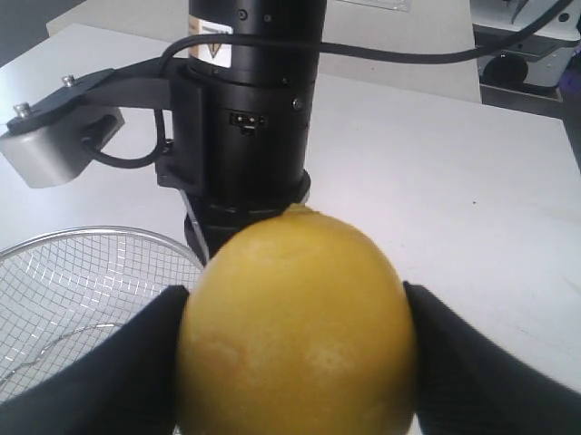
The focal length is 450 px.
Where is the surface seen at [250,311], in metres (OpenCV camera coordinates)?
(-0.008, 0.023, 0.089)

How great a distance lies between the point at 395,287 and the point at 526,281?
36.0cm

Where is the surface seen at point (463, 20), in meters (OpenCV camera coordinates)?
(0.350, -0.355, 0.905)

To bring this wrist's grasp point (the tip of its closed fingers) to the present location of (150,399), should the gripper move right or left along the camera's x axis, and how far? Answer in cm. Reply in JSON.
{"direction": "left", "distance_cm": 2.8}

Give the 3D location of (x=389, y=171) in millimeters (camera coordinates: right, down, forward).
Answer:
(116, -29, 511)

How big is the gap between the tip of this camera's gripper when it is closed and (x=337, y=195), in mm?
361

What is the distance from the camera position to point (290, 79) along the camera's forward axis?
0.19 metres

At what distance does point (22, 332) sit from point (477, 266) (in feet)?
1.22

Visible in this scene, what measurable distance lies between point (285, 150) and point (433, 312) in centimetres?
12.8

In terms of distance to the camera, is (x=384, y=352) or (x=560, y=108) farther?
(x=560, y=108)

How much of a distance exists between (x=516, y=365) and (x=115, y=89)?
0.651ft

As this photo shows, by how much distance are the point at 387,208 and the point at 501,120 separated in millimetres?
263

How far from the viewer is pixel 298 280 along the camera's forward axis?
0.09 meters

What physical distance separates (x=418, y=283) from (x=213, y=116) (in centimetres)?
26.9

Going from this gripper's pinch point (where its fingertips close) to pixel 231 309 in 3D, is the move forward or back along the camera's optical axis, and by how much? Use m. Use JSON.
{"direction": "back", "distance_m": 0.029}

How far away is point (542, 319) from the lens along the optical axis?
0.37 m

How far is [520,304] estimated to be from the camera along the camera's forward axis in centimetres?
38.4

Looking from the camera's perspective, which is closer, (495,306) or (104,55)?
(495,306)

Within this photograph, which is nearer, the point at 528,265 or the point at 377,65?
the point at 528,265

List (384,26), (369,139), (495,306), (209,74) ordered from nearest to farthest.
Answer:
(209,74) → (495,306) → (369,139) → (384,26)

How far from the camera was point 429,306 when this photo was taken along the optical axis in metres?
0.10

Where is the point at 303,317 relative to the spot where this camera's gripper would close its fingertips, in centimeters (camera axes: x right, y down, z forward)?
(0.1, -0.8, -3.2)

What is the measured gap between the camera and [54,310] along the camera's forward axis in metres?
0.33

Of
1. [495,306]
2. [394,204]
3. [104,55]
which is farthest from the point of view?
[104,55]

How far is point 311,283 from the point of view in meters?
0.09

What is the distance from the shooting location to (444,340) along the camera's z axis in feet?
0.29

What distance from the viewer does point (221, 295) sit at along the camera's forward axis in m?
0.09
